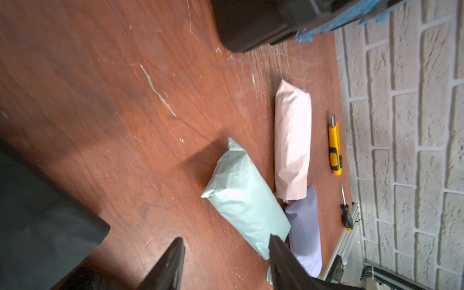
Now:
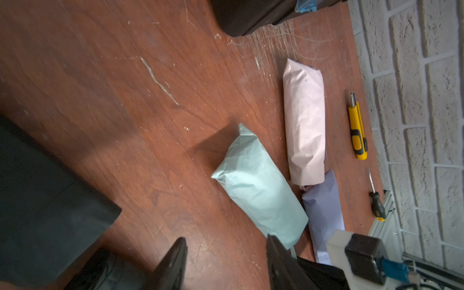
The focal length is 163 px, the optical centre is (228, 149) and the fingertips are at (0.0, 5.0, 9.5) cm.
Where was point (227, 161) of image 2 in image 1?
[217, 179]
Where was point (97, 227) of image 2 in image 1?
[84, 247]
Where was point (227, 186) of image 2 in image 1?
[216, 203]
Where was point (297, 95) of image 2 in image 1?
[288, 114]
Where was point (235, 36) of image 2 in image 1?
[234, 52]
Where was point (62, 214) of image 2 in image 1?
[44, 234]
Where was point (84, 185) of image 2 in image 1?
[71, 200]
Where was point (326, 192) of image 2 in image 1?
[306, 206]
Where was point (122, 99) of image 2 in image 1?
[117, 106]
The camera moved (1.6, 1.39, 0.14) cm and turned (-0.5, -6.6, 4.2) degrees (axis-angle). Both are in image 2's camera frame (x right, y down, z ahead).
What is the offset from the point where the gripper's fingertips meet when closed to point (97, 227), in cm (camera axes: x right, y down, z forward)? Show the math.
In image 1: (84, 247)
Lens distortion: small
Without the rotation = (84, 247) rotated by (0.5, 6.6, -4.2) degrees = (122, 246)
Shift in x = 122 - 97 = 25 px
Pixels from centre = 122 - 228 = -106 px
Depth = (focal length * move right - pixels from centre * move ahead) / shift = (163 * 1.6 - (-106) * 0.14) / 25 = (260.8 - (-14.84)) / 25 = 275.64 / 25 = 11.0 cm
Right of the camera: about -8.8 cm
Down from the camera: about 4.9 cm
From the fingertips = (right, down, depth) - fingertips = (-8.8, 4.9, 11.0) - (0.0, 5.0, 9.5) = (-8.8, -0.1, 1.5) cm
Between the fingers? no
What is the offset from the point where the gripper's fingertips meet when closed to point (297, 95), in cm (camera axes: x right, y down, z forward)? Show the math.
In image 1: (288, 114)
Lens distortion: small
Without the rotation = (288, 114) rotated by (0.5, 6.6, -4.2) degrees = (308, 105)
Shift in x = 308 - 297 = 11 px
Pixels from centre = 308 - 228 = 80 px
Depth = (focal length * move right - pixels from centre * move ahead) / shift = (163 * 1.6 - 80 * 0.14) / 11 = (260.8 - 11.2) / 11 = 249.6 / 11 = 22.7 cm
Right of the camera: about 9.6 cm
Down from the camera: about -7.1 cm
From the fingertips = (right, down, depth) - fingertips = (9.6, -7.1, 22.7) - (0.0, 5.0, 9.5) = (9.6, -12.1, 13.2) cm
Between the fingers? no
